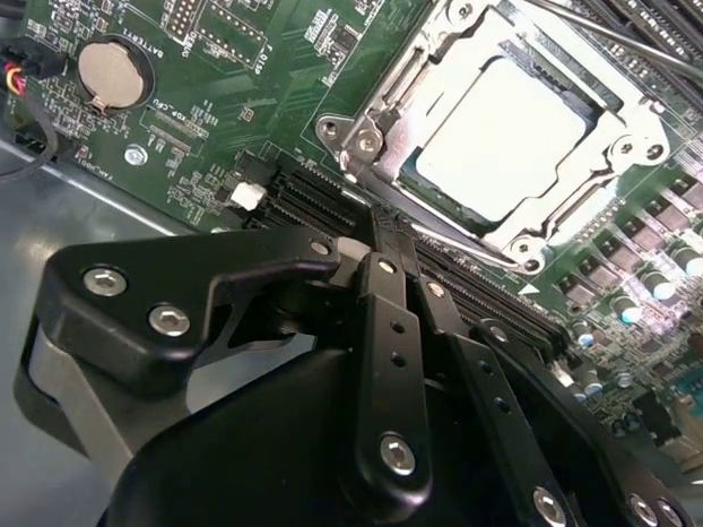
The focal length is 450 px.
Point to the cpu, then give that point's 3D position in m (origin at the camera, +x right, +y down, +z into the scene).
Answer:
[502,137], at (0.048, -0.040, 0.141)

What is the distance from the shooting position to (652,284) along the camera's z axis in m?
0.171

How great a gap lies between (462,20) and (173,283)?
0.106m

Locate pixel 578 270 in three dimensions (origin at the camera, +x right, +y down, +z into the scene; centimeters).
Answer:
(8.9, 0.3, 17.6)

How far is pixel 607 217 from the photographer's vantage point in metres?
0.163

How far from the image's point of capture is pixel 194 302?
0.247 ft

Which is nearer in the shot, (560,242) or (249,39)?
(249,39)

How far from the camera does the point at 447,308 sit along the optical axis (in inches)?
4.65

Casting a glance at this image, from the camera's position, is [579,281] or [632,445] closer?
[579,281]

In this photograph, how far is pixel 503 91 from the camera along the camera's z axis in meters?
0.133

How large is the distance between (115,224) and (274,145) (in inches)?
2.46

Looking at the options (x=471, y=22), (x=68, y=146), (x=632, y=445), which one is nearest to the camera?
(x=471, y=22)

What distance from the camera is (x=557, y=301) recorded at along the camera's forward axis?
0.606 feet

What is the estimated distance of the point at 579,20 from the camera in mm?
128

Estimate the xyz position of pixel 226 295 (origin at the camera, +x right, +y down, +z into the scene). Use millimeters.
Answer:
(-24, 6, 87)

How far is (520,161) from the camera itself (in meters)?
0.145

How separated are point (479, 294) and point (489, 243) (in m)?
0.027

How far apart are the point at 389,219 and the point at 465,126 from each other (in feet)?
0.127
